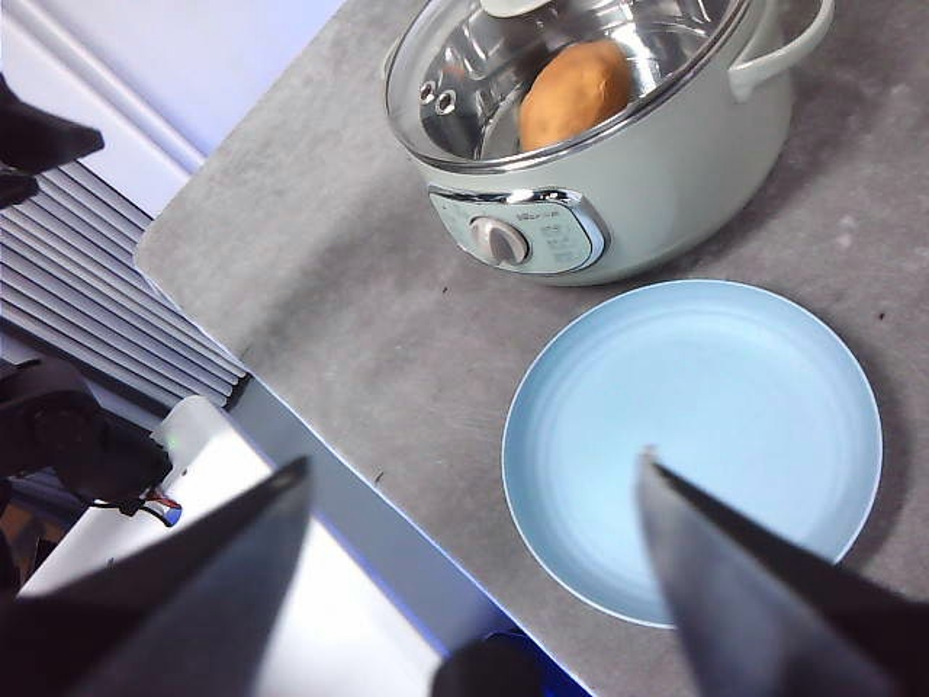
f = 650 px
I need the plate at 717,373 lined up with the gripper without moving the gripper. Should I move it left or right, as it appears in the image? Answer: left
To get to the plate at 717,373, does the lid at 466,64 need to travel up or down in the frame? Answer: down
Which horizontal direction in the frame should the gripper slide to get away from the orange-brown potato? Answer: left
